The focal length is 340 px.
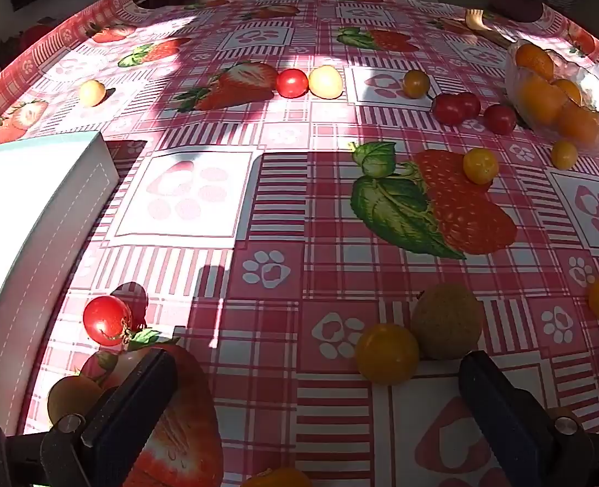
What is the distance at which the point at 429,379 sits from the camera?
105 millimetres

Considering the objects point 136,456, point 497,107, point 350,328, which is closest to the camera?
point 136,456

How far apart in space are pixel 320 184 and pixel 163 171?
3.49 inches

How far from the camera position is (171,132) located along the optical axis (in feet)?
0.669

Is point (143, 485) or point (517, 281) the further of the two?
point (517, 281)

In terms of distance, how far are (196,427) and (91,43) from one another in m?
0.514

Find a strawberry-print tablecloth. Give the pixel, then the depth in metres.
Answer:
(291, 210), 0.156 metres

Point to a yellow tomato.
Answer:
(387, 353)

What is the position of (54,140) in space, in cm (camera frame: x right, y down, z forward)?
(-14.4, -6.1, 15.4)

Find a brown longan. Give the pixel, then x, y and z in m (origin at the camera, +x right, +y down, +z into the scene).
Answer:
(447, 320), at (0.048, 0.025, 0.100)

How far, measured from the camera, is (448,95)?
0.189 meters

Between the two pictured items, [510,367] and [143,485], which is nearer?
[143,485]

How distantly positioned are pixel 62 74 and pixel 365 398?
465mm

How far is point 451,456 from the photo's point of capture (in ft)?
0.287

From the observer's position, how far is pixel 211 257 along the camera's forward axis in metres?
0.141

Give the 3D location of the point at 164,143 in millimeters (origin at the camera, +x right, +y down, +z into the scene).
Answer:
(-86, -64, 198)

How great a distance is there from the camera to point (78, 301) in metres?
0.129

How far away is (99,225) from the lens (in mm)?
157

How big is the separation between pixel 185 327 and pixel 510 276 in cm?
13.8

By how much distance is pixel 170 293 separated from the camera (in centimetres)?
13.1
